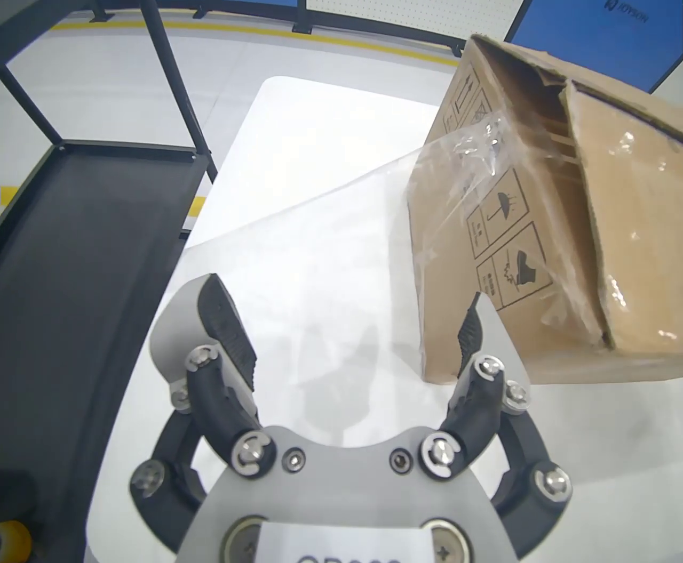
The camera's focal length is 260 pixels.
Which one is more distant from the lens: point column 569, row 250 or point column 453, row 66?
Point column 453, row 66.
How far off is point column 281, row 322 from whoever took this picture?
Approximately 0.235m.
Along the viewing direction, how far away is point column 156, row 460?
Approximately 0.066m.
From this vantage point, how far off is point column 183, row 35?
Approximately 1.518m.
